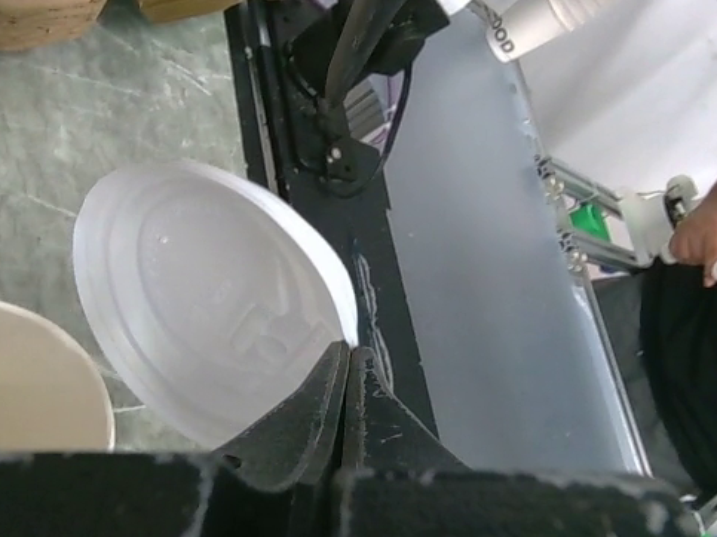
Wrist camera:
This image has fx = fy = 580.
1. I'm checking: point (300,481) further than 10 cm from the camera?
No
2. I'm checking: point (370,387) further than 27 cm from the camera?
No
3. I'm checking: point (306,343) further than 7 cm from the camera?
Yes
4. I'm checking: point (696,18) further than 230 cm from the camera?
No
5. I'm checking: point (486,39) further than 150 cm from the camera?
No
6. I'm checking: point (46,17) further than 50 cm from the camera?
No
